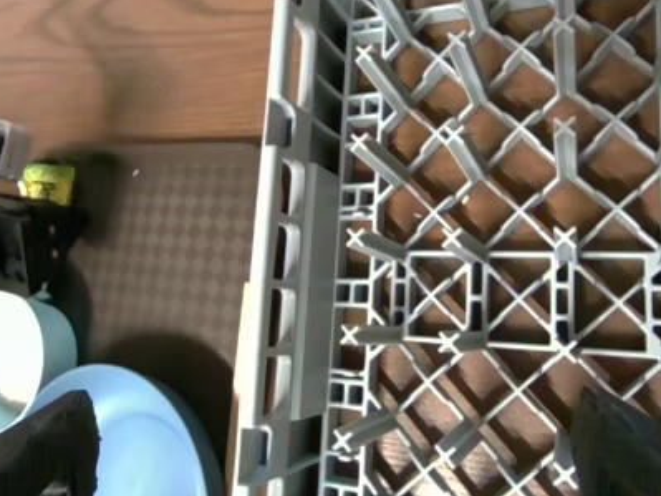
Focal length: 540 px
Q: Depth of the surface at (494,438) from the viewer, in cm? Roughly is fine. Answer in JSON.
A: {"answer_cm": 33}
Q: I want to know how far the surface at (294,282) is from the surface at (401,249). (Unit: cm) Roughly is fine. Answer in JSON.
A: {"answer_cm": 7}
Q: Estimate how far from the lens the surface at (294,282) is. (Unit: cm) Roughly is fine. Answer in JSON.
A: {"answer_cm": 33}
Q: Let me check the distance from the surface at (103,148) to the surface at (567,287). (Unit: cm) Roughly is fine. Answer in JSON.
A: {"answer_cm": 42}
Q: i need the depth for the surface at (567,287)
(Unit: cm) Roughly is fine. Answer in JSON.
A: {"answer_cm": 31}
